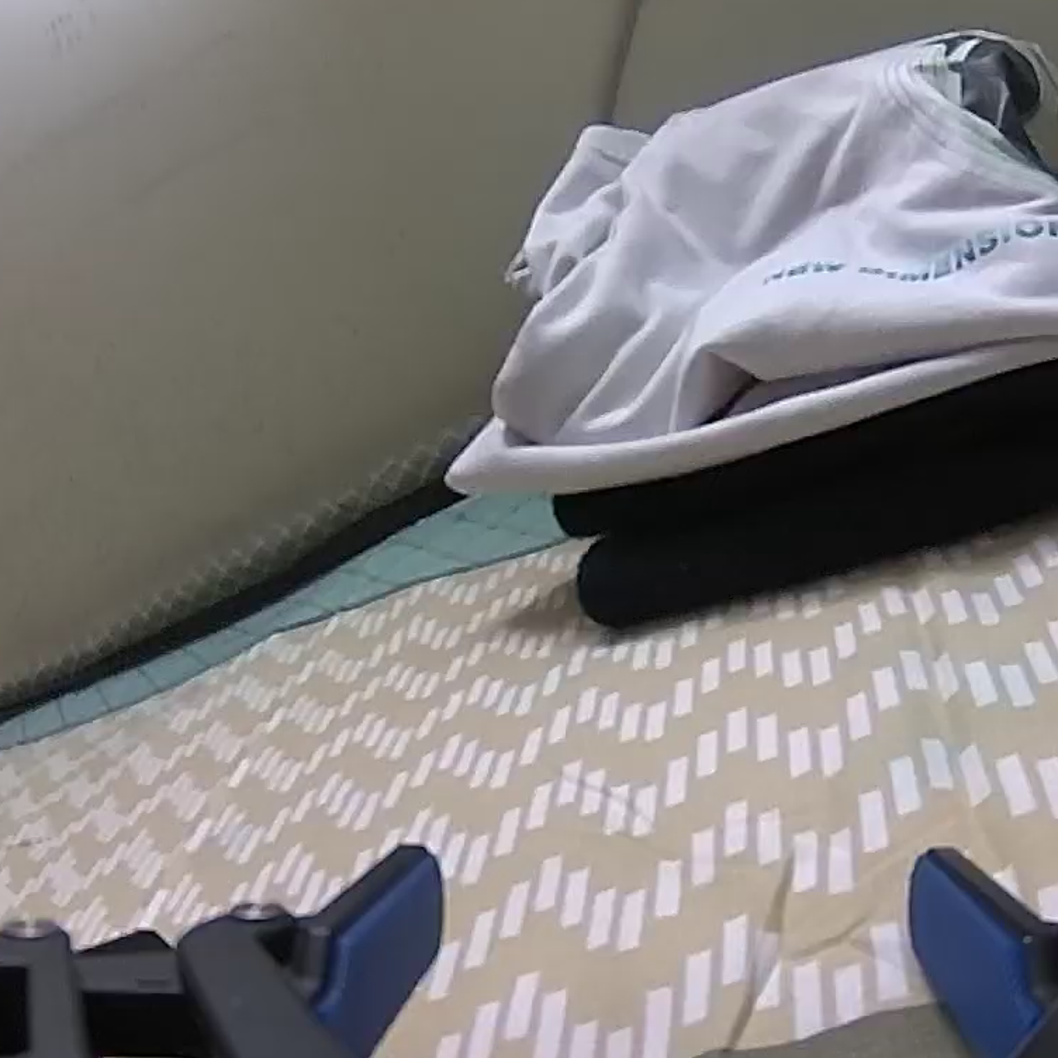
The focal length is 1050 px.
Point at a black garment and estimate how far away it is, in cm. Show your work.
Location: (988, 453)
Edge pixels: (855, 422), (892, 556)
Size in pixels = sqrt((892 - 855)**2 + (556 - 422)**2) = 139 px
Actual size ~ 3.8 cm
Depth = focal length * actual size / size in pixels = 1050 * 3.8 / 139 = 28.7 cm
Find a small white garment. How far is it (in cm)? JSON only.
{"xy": [972, 263], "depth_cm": 27.9}
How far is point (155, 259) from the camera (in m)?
0.49
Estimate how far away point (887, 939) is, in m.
0.17
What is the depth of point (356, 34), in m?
0.46
